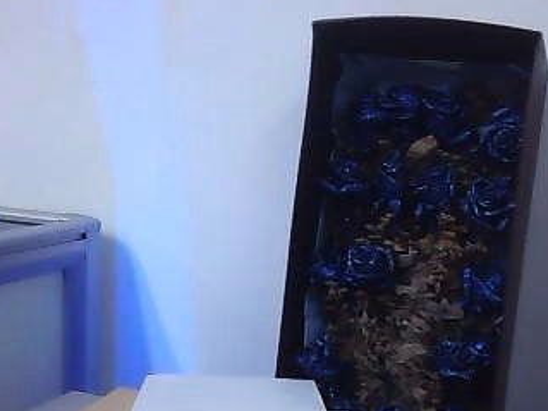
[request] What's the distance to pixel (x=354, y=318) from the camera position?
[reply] 29 in
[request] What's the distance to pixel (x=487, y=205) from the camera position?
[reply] 28 in
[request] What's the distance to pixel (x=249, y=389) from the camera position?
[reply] 26 in
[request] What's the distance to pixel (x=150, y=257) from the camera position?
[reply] 37 in
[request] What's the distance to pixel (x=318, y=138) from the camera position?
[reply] 29 in
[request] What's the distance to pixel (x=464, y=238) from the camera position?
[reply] 28 in
